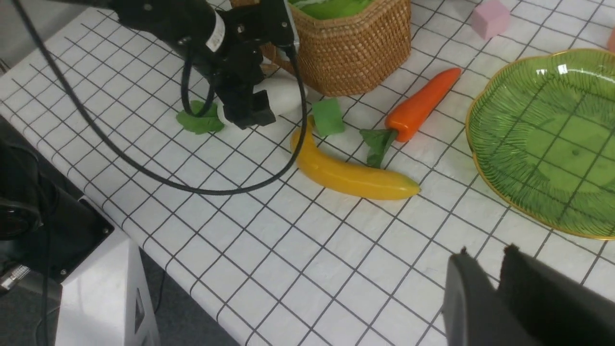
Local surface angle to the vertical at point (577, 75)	29°
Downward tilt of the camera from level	57°
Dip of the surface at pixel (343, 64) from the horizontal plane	88°
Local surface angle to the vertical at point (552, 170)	90°
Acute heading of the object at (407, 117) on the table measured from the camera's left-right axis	44°
